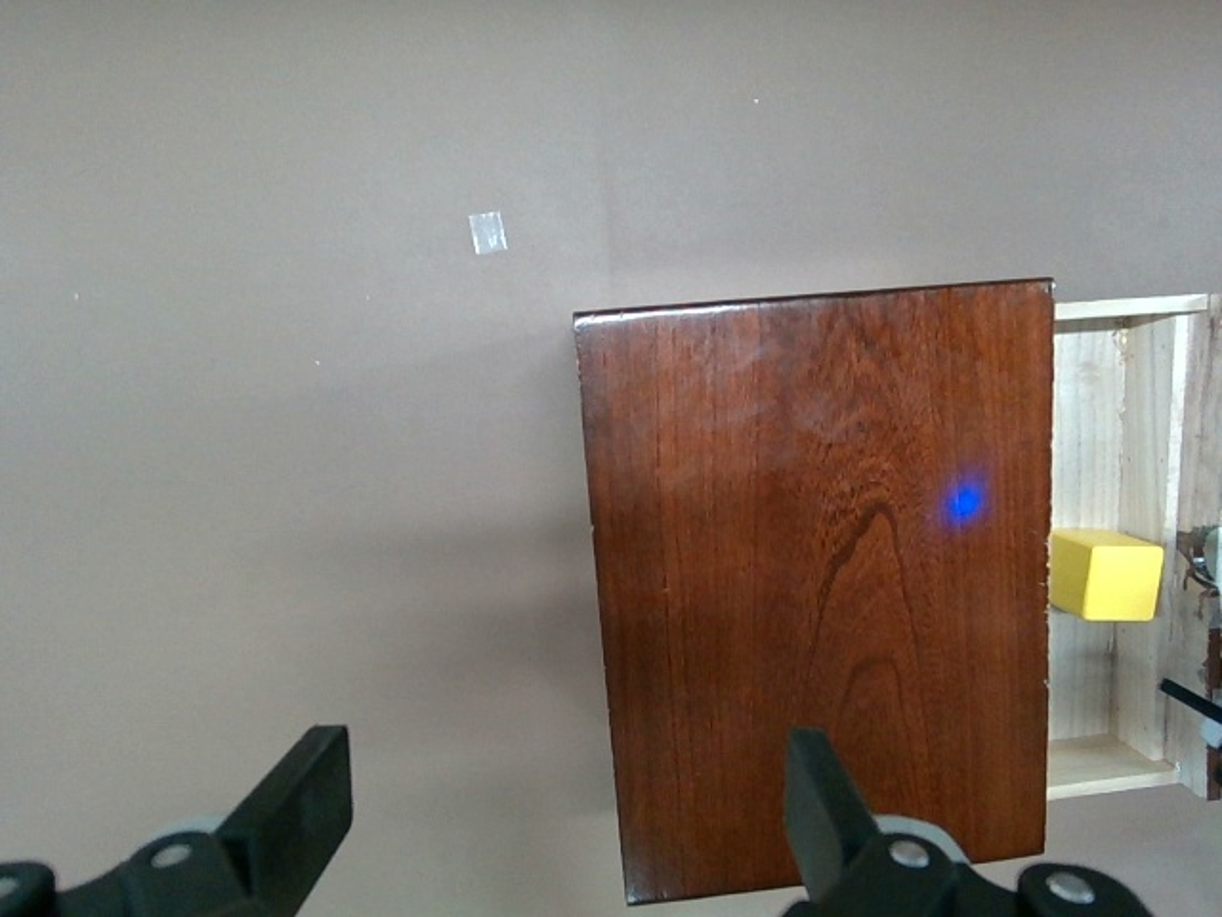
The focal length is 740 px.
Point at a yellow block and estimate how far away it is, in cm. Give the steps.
Pixel: (1104, 574)
Endpoints: (1106, 532), (1106, 619)
Apparent size = 619 − 532 = 87 px
Physical size ≈ 5.6 cm
Distance from the camera = focal length × physical size / apparent size = 740 × 5.6 / 87 = 47.6 cm
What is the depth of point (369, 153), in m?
0.55
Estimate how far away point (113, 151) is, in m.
0.54
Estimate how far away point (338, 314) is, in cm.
56.9
